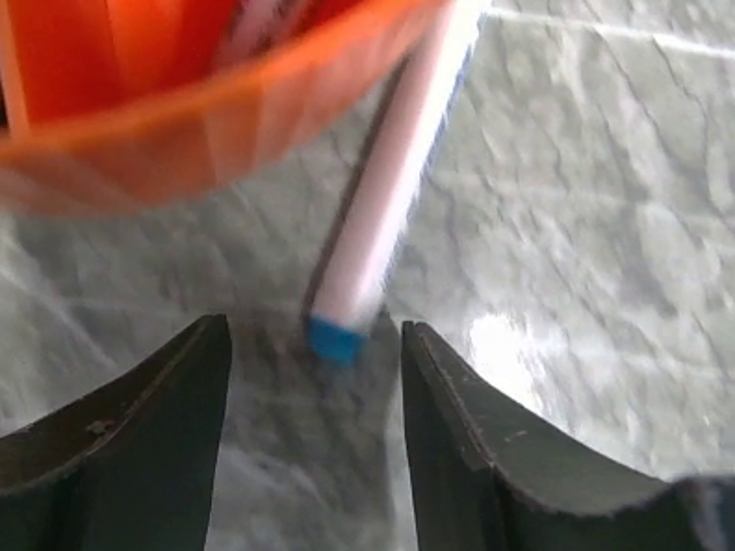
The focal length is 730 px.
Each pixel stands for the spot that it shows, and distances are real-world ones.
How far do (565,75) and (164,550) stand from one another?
0.431 ft

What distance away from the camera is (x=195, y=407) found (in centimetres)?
11.2

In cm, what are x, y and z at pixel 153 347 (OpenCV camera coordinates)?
(-4.5, 1.5, 15.1)

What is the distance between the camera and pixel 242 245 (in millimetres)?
155

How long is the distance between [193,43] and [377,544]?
0.375ft

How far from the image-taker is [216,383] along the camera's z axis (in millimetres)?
130

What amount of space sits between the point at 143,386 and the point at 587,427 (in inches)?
4.21

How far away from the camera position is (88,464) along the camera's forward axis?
0.242 feet

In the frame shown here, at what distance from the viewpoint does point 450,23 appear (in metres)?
0.155

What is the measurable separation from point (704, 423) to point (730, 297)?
0.030 m

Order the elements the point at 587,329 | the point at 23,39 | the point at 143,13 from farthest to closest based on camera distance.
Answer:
the point at 587,329
the point at 143,13
the point at 23,39

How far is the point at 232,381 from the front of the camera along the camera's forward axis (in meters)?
0.154

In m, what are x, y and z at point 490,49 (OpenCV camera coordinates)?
(0.028, -0.052, 0.165)

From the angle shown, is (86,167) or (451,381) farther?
(451,381)

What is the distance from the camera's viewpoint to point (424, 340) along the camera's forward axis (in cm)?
12.6

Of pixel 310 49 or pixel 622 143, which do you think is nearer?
pixel 310 49

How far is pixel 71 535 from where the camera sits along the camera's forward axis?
63 mm

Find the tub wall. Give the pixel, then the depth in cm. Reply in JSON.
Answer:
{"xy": [216, 125], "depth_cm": 6.9}
